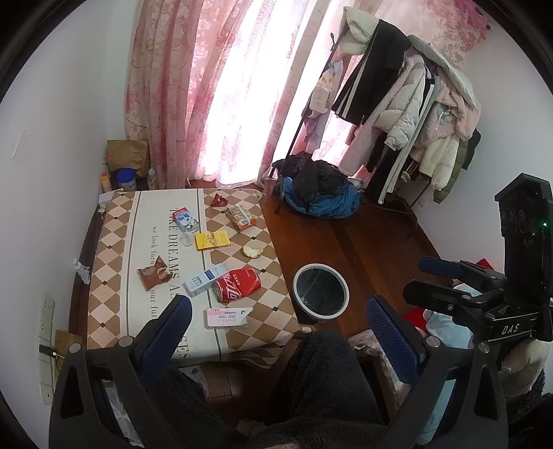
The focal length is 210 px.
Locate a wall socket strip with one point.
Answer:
(47, 342)

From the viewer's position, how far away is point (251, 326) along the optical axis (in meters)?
0.492

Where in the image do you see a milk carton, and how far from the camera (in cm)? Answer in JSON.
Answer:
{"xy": [185, 219], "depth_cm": 60.6}

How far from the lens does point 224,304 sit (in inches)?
20.12

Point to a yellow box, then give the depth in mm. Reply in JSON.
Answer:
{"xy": [212, 240], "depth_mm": 612}

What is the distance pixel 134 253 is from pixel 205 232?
23.7 cm

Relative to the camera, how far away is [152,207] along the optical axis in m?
0.636

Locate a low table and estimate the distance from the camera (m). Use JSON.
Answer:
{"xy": [114, 263], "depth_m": 0.468}

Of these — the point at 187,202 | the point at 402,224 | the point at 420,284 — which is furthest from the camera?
the point at 402,224

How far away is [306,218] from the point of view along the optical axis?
4.930ft

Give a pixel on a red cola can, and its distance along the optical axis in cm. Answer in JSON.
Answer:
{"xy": [237, 283], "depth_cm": 51.4}

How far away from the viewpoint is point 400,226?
6.049ft

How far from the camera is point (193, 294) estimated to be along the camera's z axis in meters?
0.482

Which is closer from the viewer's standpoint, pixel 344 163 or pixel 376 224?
pixel 344 163

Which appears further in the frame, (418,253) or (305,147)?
(418,253)

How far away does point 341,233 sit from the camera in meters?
1.509

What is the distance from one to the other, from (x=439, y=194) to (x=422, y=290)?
65.01 inches

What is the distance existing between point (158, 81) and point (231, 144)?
0.602 metres

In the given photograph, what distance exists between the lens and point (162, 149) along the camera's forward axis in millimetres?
1025

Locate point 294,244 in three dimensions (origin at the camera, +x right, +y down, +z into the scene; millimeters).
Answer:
(103, 64, 1313)

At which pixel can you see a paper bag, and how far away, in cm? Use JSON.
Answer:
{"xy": [126, 155], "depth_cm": 102.1}

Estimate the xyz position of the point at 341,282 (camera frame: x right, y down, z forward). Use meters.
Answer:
(0.279, 0.212, 0.879)

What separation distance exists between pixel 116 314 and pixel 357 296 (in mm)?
1201
